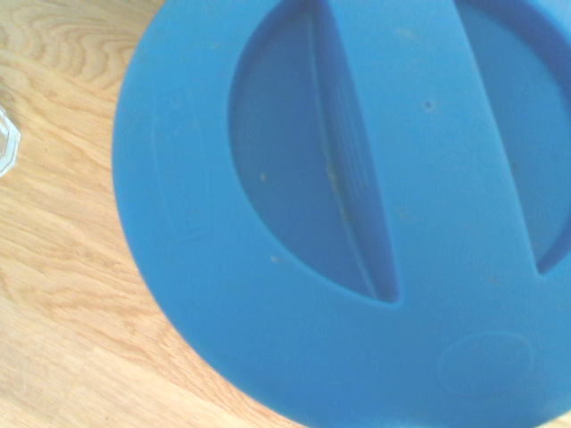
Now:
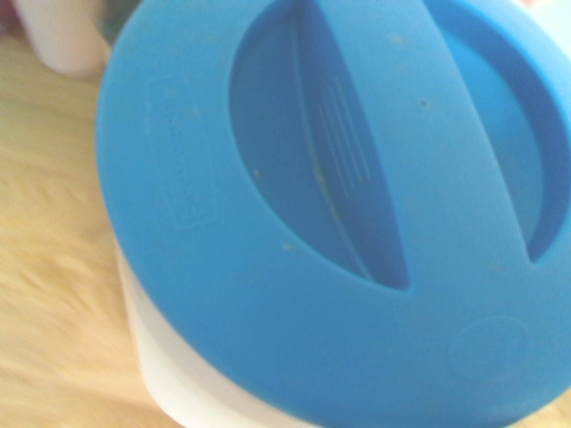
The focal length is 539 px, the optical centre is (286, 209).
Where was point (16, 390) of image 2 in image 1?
[99, 275]
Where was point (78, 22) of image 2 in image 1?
out of view
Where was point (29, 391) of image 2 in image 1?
[112, 279]
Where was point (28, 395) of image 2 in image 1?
[110, 282]
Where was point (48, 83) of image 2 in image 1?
out of view
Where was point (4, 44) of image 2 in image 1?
out of view
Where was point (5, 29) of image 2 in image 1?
out of view
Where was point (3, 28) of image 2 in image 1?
out of view
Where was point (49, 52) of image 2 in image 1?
out of view
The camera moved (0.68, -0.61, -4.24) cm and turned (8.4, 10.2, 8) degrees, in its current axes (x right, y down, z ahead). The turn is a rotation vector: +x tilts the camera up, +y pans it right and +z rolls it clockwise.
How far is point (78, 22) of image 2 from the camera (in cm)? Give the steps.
Match in image 1: out of view, so can't triangulate
Depth by eye: about 43.8 cm
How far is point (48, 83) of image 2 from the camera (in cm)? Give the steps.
Match in image 1: out of view, so can't triangulate
Depth by eye: about 45.7 cm
